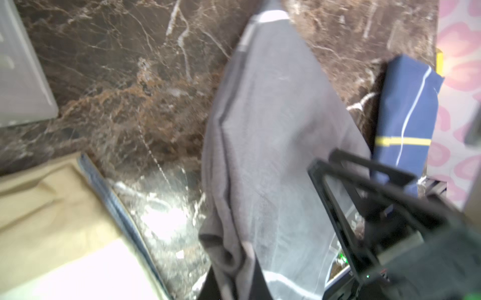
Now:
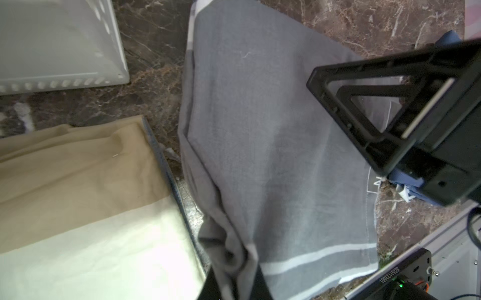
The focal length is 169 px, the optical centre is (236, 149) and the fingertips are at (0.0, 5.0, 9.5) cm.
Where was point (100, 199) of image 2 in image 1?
[33, 256]
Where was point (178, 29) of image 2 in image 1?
[115, 46]
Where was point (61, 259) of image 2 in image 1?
out of view
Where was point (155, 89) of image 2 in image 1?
[94, 119]
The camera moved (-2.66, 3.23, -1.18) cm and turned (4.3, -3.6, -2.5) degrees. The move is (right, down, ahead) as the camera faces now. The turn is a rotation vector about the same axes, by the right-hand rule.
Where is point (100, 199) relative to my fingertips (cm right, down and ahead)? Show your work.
Match in image 1: (33, 256)
Lens distortion: small
Without the rotation = (33, 256) rotated by (-4.3, 3.6, 2.5) degrees = (44, 257)
Parallax in y = 257 - 199 = 58 px
Pixels from centre = 257 - 149 = 108 px
Depth = (focal length * move down - pixels from centre * move ahead) / parallax = (169 * 3.23 - 108 * (-1.18)) / 58 = (545.87 - (-127.44)) / 58 = 673.31 / 58 = 11.6 cm
Right of the camera ≈ -9.3 cm
Down from the camera ≈ 3.2 cm
From the fingertips = (right, down, depth) - fingertips = (-9.3, 3.2, 11.6) - (0.0, 5.0, 9.5) = (-9.3, -1.8, 2.1) cm
Between the fingers? no
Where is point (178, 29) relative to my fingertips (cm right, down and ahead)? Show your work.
Match in image 1: (115, 46)
Lens distortion: small
Without the rotation = (115, 46) rotated by (-4.3, 3.6, 2.5) degrees = (139, 62)
Parallax in x = 139 - 178 = -39 px
Pixels from centre = 139 - 236 = -97 px
Depth = (focal length * move right - pixels from centre * move ahead) / parallax = (169 * (-2.66) - (-97) * (-1.18)) / (-39) = (-449.54 - 114.46) / (-39) = -564 / (-39) = 14.5 cm
Right of the camera ≈ -4.9 cm
Down from the camera ≈ -9.7 cm
From the fingertips = (right, down, depth) - fingertips = (-4.9, -9.7, 14.5) - (0.0, 5.0, 9.5) = (-4.9, -14.7, 5.0) cm
Between the fingers? no
